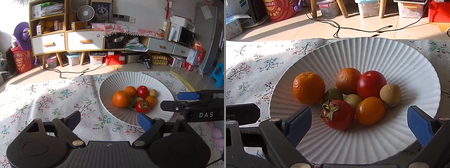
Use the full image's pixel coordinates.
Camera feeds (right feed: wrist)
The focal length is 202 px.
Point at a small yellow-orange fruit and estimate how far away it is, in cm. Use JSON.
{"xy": [370, 110], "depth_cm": 21.8}
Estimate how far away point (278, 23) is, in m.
1.346
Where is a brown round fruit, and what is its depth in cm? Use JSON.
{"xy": [390, 94], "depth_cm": 22.4}
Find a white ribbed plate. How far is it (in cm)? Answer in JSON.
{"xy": [415, 68], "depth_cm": 25.8}
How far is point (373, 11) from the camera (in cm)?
118.1
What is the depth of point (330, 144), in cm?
19.8
